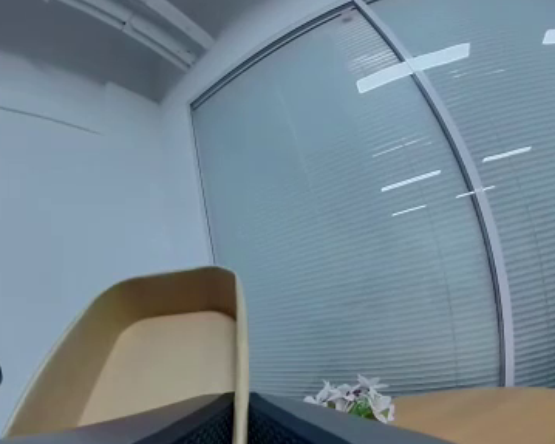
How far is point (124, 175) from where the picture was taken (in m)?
1.031

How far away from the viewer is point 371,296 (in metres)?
0.736

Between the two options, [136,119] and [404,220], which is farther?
[136,119]

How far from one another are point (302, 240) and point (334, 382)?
1.784ft

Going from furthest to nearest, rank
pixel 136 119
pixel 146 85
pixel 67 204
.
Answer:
pixel 146 85, pixel 136 119, pixel 67 204

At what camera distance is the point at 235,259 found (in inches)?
39.40

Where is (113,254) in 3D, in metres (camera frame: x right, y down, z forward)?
(-0.695, 0.114, 0.848)

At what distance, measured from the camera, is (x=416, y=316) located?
0.660 m

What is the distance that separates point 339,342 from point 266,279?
371 millimetres

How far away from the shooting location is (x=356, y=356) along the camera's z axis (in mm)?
708

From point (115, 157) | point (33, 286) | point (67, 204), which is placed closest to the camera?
point (33, 286)

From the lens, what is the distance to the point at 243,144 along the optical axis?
1.084m

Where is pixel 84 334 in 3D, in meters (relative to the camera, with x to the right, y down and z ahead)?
(-0.125, 0.068, 0.109)

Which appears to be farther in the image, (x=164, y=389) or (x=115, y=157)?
(x=115, y=157)

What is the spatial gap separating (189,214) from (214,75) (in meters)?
0.812

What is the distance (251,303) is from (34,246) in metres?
0.880

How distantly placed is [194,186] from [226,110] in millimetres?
426

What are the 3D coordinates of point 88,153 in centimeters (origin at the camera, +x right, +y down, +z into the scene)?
(-85.3, -35.9, 89.6)

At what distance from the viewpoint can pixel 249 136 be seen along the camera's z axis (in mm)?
1078

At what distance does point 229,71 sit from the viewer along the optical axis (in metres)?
1.171

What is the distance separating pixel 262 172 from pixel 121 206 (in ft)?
2.184

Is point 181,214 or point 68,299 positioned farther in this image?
point 181,214

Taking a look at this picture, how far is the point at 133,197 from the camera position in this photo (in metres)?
1.036
